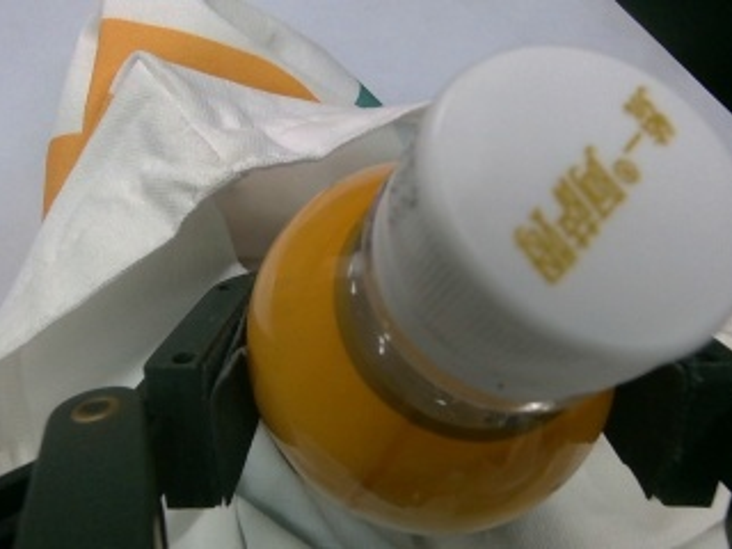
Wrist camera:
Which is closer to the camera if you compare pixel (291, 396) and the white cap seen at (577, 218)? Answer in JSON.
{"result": "white cap seen at (577, 218)"}
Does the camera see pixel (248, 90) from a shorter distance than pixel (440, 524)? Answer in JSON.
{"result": false}
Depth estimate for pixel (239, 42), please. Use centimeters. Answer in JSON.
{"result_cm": 16.1}
